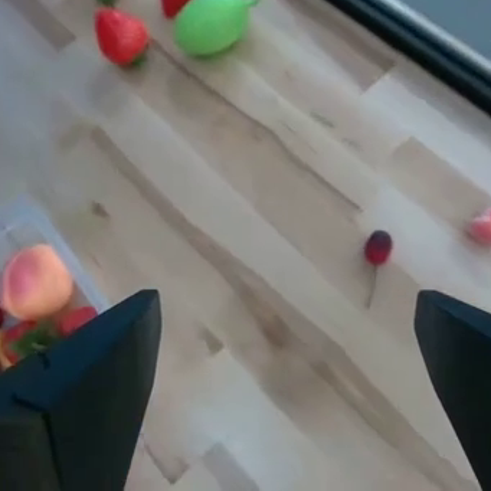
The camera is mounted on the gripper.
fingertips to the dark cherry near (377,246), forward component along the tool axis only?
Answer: Looks like 0.212 m.
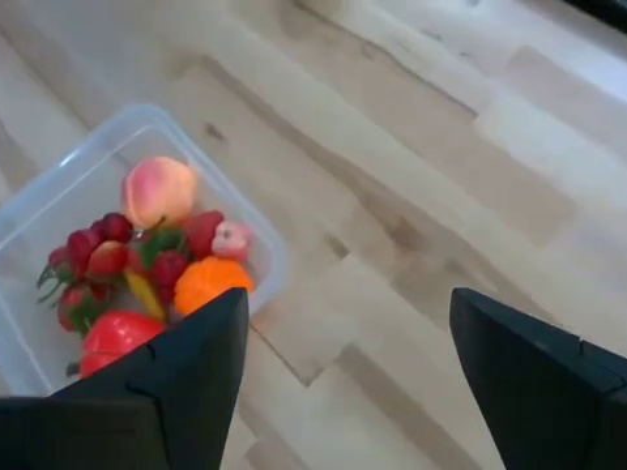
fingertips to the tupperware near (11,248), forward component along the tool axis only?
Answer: Looks like 0.172 m.
